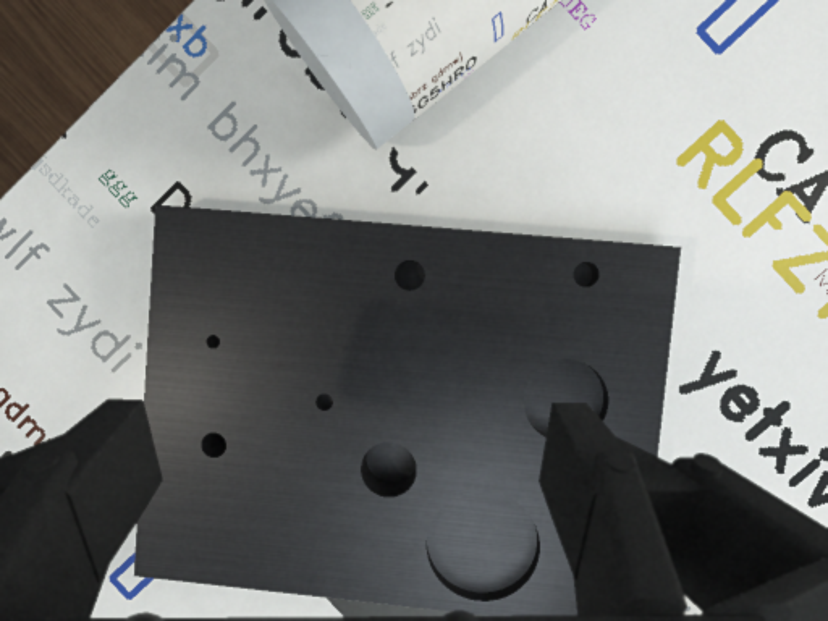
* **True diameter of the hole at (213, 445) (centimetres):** 0.9
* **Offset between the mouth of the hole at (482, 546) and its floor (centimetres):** 0.5
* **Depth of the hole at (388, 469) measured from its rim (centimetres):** 1.2
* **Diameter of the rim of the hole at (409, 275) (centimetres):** 1.0
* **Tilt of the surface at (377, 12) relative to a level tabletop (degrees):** 18
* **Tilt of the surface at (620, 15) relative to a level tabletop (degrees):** 0
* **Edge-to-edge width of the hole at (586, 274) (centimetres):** 0.8
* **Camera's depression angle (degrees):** 86
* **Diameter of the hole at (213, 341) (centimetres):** 0.5
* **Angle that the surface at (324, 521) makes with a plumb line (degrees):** 90
